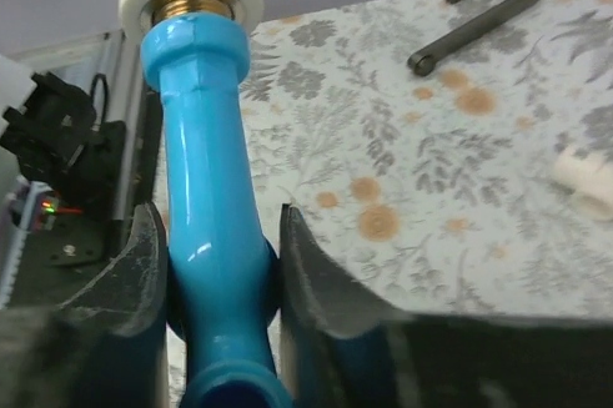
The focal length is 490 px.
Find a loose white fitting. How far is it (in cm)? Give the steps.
Location: (591, 182)
Edge pixels: (574, 200), (612, 162)
Apparent size = √((612 − 574)² + (200 − 162)²) = 54 px
Real size ≈ 4.3 cm
Distance = focal length × real size / apparent size = 490 × 4.3 / 54 = 39.0 cm
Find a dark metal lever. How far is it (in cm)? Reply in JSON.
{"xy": [491, 16], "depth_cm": 56.4}
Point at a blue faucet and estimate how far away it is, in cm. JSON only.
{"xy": [209, 197], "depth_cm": 10.6}
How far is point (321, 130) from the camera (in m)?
0.55
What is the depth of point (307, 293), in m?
0.09
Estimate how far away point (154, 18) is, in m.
0.12
